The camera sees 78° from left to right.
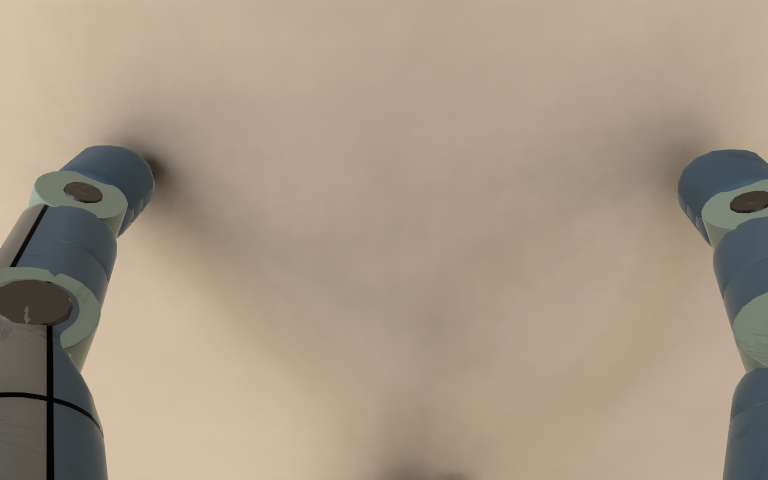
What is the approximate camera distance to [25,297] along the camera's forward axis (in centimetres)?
6.8

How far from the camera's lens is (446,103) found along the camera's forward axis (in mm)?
119

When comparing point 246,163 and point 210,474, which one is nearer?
point 246,163

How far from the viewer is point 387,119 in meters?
0.121

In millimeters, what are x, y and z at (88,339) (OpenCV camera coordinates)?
(-43, 14, 69)

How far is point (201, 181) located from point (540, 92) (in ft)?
0.296

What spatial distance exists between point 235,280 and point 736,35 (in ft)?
0.468

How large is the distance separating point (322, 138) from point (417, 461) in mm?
119

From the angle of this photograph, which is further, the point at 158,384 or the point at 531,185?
the point at 158,384

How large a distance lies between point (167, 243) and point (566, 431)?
143 mm

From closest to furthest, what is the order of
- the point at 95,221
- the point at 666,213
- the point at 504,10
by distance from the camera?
1. the point at 95,221
2. the point at 504,10
3. the point at 666,213

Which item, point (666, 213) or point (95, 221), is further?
point (666, 213)

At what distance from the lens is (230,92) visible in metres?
0.118

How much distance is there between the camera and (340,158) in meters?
0.125

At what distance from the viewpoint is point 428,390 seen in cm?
15.7

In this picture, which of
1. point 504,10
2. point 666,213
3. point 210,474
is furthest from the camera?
point 210,474

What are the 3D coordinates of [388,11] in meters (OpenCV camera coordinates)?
(0.001, -0.053, 0.111)

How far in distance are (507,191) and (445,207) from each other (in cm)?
1.7

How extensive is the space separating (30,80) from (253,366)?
3.87 inches

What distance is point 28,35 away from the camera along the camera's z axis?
11.3 centimetres

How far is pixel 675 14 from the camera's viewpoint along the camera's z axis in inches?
4.35

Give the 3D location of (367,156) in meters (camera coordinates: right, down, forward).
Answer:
(-0.004, -0.022, 0.125)

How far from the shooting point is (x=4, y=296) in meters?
0.066
